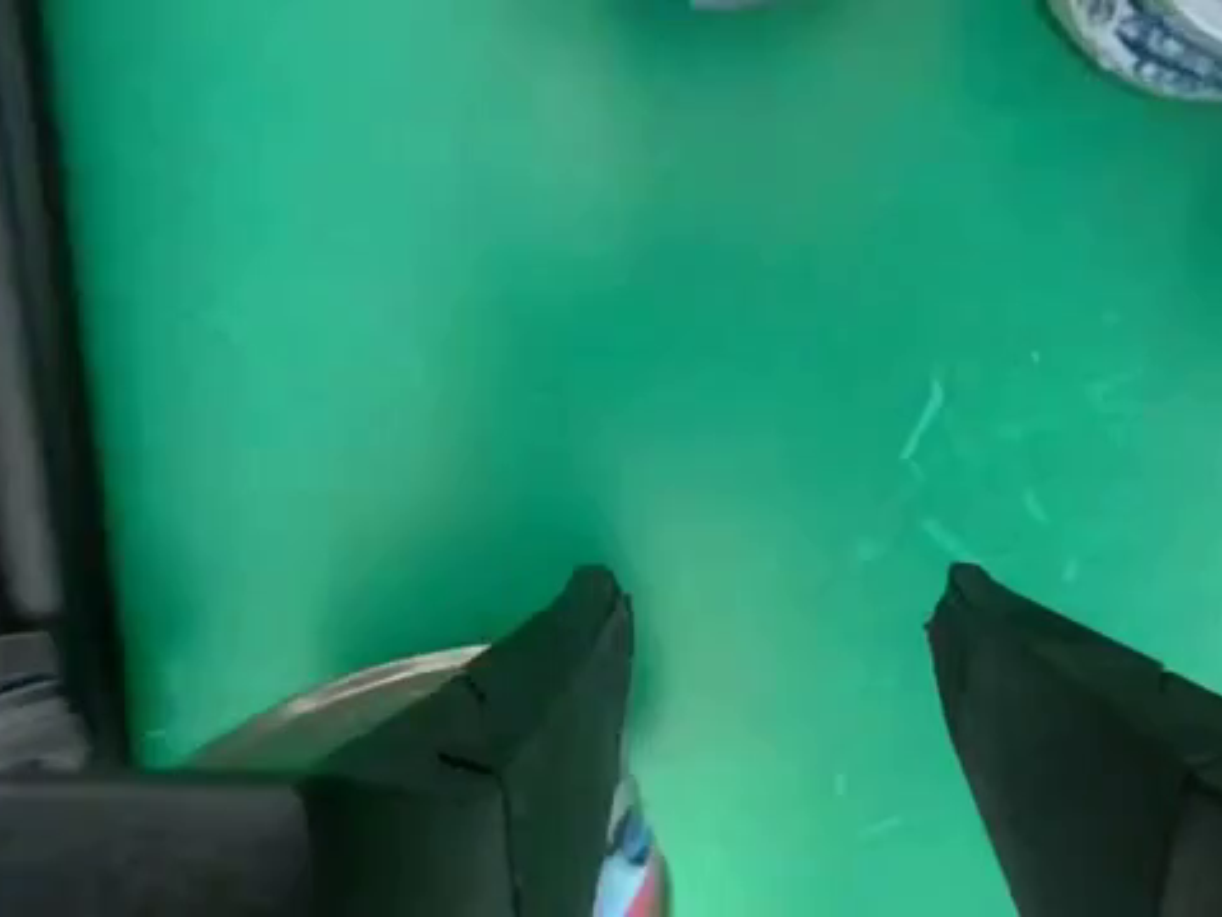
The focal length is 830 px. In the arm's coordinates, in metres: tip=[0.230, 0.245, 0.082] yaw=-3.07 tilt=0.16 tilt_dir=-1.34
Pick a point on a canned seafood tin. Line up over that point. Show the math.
Canned seafood tin: at (1195, 49)
Spot straight below the gripper: (759, 487)
Error right in the image ≈ 0.075 m
Error up in the image ≈ 0.083 m
Image right, in the arm's axes = (cos(yaw), sin(yaw)) = (cos(-3.07), sin(-3.07)) = (-0.997, -0.072)
Image up, in the arm's axes = (-sin(yaw), cos(yaw)) = (0.072, -0.997)
Move = error right * image right + error up * image up = 0.075 * (-0.997, -0.072) + 0.083 * (0.072, -0.997) = (-0.069, -0.088) m
Goal = tip + move = (0.230, 0.245) + (-0.069, -0.088) = (0.161, 0.157) m
Length of the move = sqrt((-0.069)^2 + (-0.088)^2) = 0.112 m
Lined up before the move (within 0.02 m)? 0.112 >= 0.02, so no
